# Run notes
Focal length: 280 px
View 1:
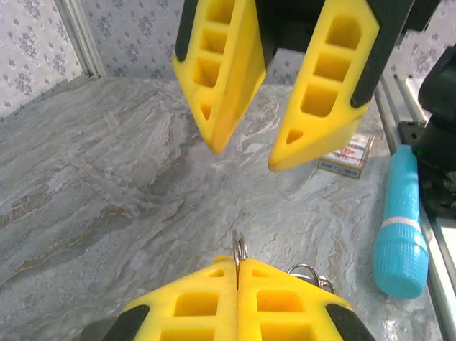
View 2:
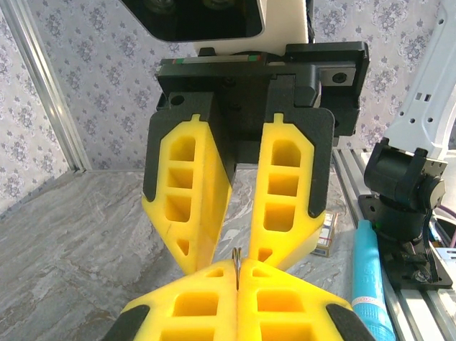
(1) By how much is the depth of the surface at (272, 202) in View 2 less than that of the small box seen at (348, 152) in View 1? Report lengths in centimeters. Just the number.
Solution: 28.8
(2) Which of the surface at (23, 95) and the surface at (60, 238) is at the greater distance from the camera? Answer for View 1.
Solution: surface at (23, 95)
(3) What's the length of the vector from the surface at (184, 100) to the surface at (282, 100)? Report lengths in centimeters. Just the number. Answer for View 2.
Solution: 4.2
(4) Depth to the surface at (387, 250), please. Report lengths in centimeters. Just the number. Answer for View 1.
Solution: 24.9
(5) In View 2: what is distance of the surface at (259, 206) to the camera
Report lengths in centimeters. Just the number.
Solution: 10.2
